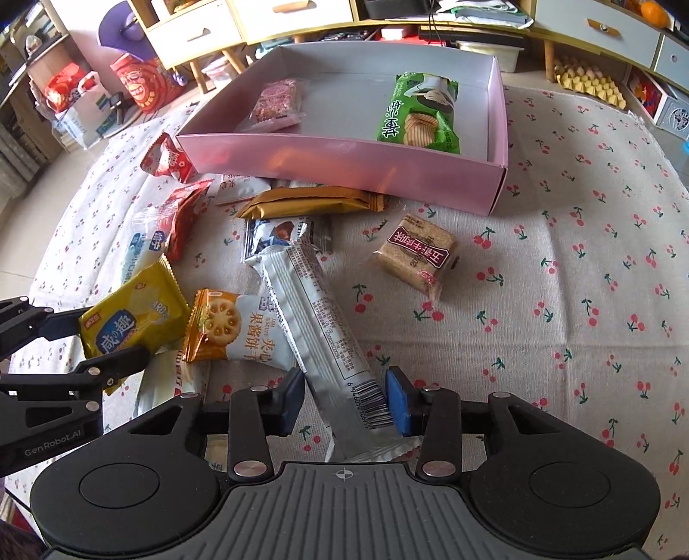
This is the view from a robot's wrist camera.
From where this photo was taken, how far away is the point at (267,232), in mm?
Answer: 207mm.
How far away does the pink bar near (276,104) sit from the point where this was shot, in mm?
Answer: Approximately 243mm.
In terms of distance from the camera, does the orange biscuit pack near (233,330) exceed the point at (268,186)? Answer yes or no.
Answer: No.
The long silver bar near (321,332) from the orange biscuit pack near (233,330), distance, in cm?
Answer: About 5.7cm.
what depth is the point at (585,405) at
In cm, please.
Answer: It's 14.0cm away.
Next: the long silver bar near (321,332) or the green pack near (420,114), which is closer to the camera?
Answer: The long silver bar, I think.
